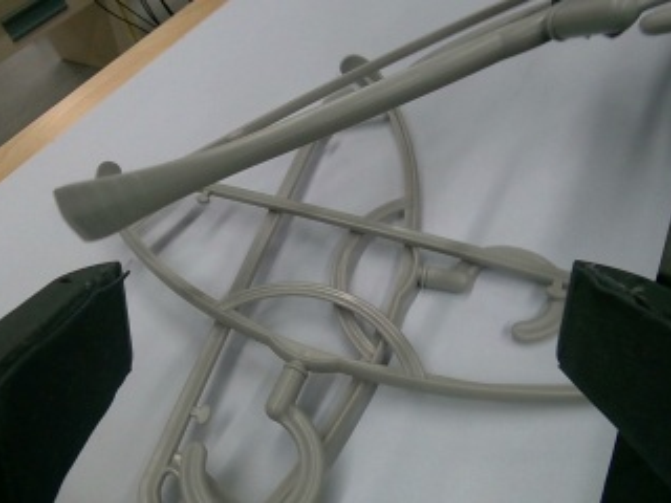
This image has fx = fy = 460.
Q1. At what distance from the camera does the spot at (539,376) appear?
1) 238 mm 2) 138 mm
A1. 1

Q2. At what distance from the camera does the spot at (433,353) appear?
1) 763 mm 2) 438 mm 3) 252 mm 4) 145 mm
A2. 3

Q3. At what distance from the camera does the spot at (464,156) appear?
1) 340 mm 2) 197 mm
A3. 1

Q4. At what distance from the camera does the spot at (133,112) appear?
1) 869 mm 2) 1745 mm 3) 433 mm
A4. 3

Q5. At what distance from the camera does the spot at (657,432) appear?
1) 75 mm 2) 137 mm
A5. 1

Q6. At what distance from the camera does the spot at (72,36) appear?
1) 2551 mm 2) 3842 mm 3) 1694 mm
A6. 3

